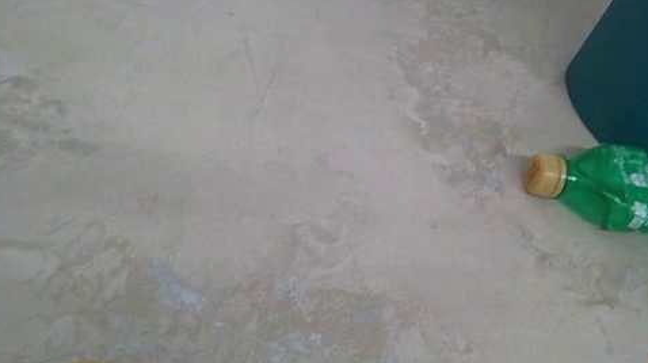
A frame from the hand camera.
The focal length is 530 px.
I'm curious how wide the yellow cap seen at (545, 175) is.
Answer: 0.028 m.
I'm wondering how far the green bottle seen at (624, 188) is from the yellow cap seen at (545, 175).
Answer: 0.056 m.
